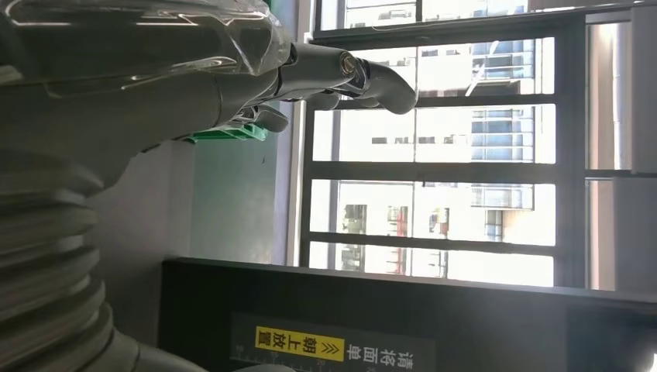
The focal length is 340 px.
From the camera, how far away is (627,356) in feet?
0.86
